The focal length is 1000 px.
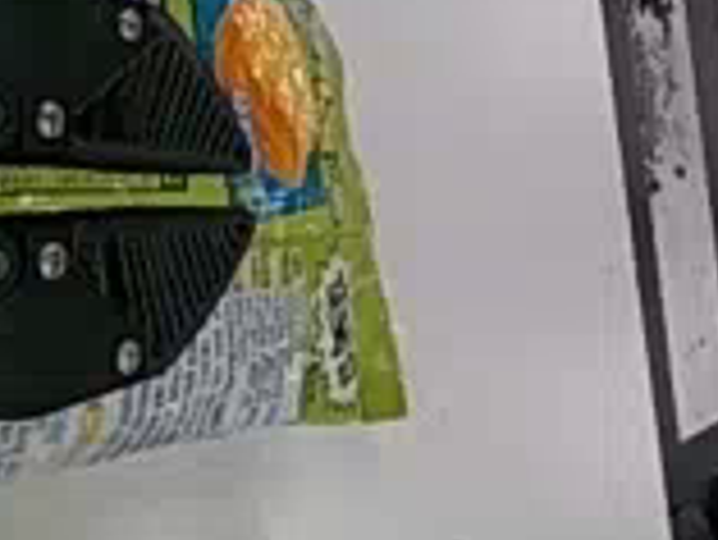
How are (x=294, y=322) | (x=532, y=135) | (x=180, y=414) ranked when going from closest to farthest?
(x=180, y=414) < (x=294, y=322) < (x=532, y=135)

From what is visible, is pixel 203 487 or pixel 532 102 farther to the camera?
pixel 532 102

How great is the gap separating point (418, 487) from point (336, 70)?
0.180 m

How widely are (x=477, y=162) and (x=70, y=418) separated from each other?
10.88 inches

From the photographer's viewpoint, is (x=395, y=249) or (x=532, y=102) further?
(x=532, y=102)

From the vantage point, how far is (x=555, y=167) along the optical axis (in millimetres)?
533

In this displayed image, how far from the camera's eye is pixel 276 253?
0.299 metres

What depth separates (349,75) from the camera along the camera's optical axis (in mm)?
415

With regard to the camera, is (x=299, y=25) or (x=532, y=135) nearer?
(x=299, y=25)

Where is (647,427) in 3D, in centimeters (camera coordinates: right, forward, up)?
(17.3, 58.8, -9.6)

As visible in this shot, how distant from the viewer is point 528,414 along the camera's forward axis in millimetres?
493

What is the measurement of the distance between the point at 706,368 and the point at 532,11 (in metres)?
2.235

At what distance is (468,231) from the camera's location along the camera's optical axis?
1.539 feet

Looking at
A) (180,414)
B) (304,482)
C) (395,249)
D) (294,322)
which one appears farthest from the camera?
(395,249)

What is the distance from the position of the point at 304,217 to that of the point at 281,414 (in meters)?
0.059

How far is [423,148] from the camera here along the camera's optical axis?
0.448 m

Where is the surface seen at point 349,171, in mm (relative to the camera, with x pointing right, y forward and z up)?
(-2, 345, 34)

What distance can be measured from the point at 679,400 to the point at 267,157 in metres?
2.296

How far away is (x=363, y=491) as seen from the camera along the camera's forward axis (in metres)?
0.400

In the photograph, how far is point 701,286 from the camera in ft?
8.542

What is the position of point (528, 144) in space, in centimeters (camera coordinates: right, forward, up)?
(8.9, 51.7, 6.6)

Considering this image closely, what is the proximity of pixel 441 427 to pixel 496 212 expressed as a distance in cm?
11.2

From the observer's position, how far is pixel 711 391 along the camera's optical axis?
257.2 centimetres
